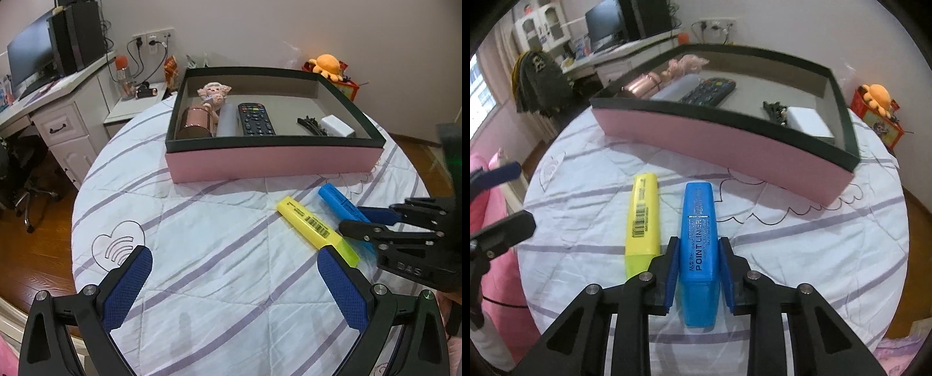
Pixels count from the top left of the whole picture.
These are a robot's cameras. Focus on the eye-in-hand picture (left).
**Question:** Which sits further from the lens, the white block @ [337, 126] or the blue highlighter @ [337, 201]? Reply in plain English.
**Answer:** Looking at the blue highlighter @ [337, 201] and the white block @ [337, 126], the one further back is the white block.

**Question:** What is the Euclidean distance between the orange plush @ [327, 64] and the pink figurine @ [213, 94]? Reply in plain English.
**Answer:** Going straight from the orange plush @ [327, 64] to the pink figurine @ [213, 94] covers 978 millimeters.

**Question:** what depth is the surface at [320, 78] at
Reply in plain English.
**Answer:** The z-distance from the camera to the surface at [320, 78] is 348 millimeters.

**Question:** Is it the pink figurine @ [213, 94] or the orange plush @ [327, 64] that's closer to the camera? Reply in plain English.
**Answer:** For the pink figurine @ [213, 94] versus the orange plush @ [327, 64], closer to the camera is the pink figurine.

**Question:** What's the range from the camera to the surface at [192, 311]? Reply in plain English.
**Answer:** The distance from the camera to the surface at [192, 311] is 140 millimeters.

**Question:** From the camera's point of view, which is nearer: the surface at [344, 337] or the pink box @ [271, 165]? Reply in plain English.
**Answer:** Of the surface at [344, 337] and the pink box @ [271, 165], nearest the camera position is the surface at [344, 337].

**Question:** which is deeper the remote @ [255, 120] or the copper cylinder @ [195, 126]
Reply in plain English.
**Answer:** When the remote @ [255, 120] and the copper cylinder @ [195, 126] are compared by camera distance, the farther is the remote.

